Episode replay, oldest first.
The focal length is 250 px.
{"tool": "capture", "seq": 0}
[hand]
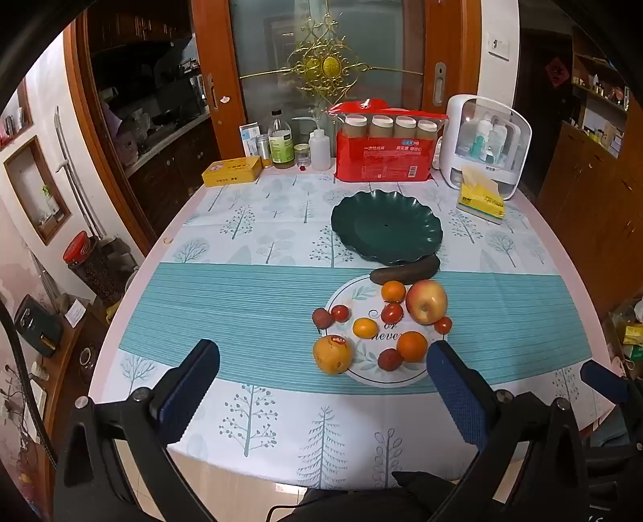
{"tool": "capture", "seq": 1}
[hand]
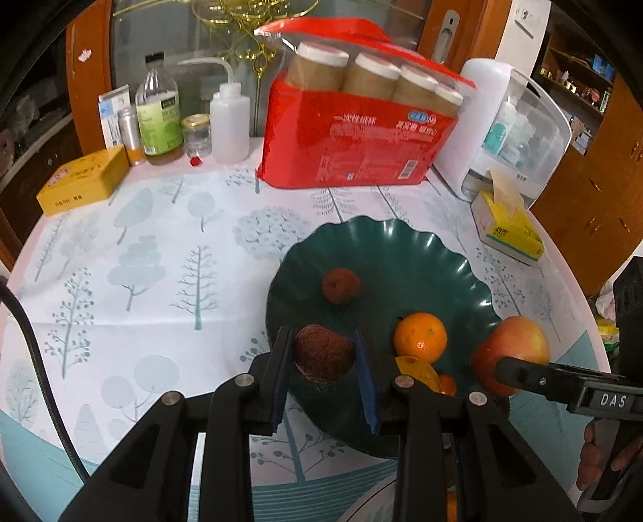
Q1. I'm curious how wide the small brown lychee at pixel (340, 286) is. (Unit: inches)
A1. 1.3 inches.

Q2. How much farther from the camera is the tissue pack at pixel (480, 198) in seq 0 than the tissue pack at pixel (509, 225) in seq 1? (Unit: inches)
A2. 8.6 inches.

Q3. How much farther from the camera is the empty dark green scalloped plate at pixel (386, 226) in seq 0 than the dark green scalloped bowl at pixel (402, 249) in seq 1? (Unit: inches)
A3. 9.9 inches.

